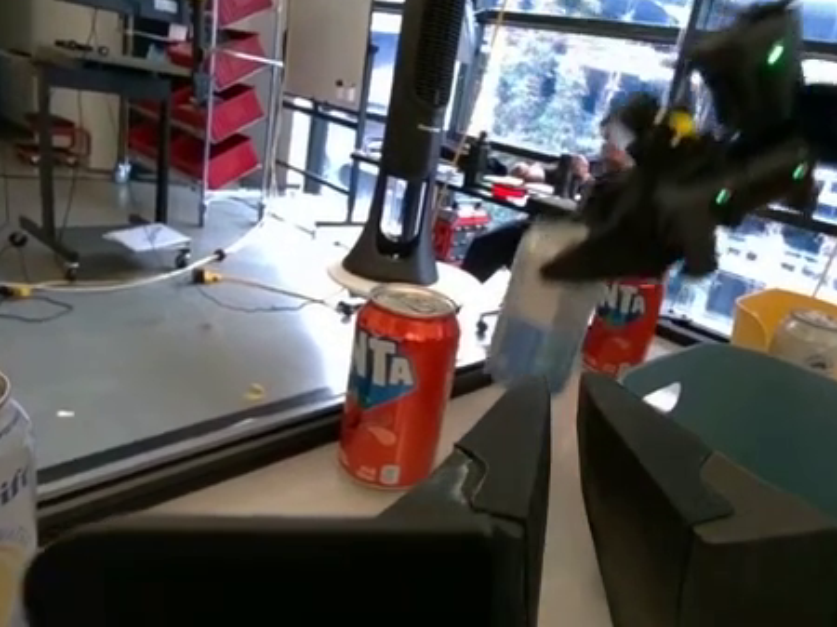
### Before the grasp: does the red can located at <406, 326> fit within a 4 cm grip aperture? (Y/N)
N

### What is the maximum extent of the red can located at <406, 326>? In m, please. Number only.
0.129

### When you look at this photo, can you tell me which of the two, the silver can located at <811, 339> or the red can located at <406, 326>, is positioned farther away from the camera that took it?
silver can

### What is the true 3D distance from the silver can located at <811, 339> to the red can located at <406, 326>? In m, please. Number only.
0.369

